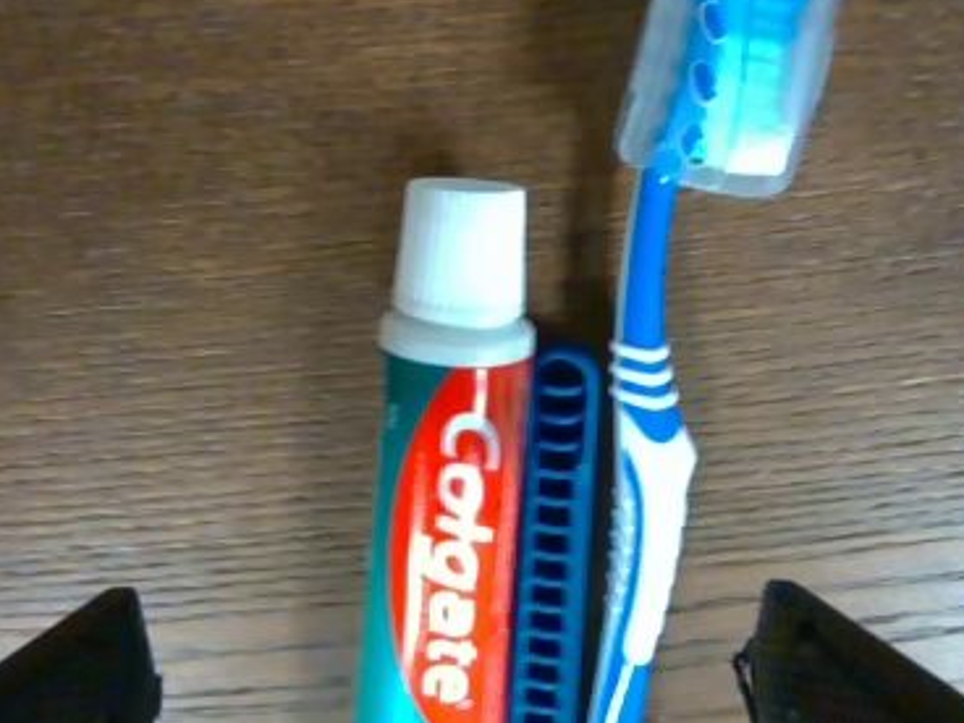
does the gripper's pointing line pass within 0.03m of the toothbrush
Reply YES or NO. NO
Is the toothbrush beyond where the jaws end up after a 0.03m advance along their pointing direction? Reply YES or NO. YES
